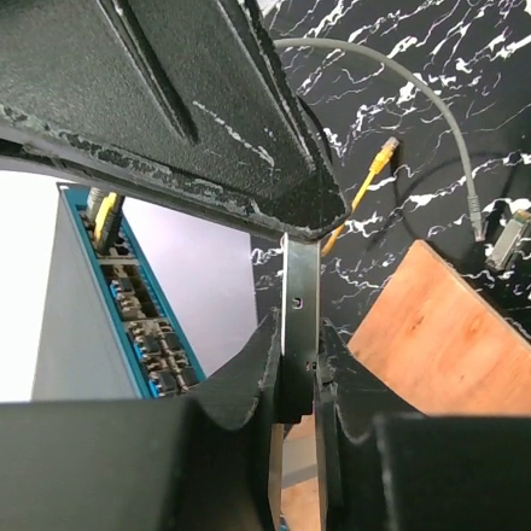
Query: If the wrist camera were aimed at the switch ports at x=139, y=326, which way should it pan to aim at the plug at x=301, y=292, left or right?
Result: Right.
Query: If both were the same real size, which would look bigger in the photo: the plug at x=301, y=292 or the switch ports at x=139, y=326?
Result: The plug.
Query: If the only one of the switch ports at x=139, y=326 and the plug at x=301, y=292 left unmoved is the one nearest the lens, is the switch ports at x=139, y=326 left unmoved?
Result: No.
